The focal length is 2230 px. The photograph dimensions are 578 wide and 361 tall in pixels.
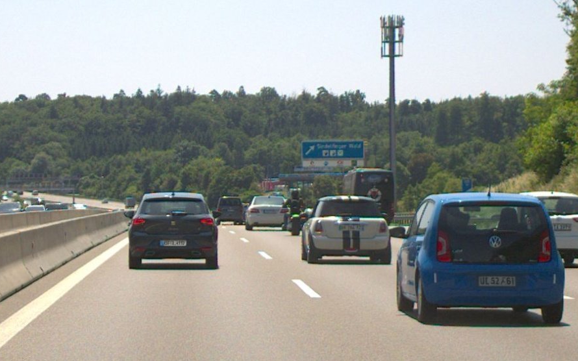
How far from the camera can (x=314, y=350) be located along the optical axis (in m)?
20.5

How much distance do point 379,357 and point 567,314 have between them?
4406 mm

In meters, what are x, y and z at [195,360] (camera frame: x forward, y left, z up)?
(19.51, 0.83, -1.57)

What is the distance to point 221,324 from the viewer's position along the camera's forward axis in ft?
80.4

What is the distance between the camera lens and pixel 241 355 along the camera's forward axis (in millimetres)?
20164

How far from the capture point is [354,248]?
44.0 metres

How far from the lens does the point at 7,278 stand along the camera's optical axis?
29010mm

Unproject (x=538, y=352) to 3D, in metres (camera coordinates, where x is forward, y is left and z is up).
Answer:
(20.80, -2.32, -1.59)

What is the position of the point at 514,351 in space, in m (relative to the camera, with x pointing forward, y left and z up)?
(20.59, -2.08, -1.57)

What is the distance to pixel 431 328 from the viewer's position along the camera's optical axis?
23916mm

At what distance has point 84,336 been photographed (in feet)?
73.2

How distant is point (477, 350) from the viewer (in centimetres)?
2083

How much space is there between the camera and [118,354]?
20093 millimetres

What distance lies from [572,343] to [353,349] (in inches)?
91.7
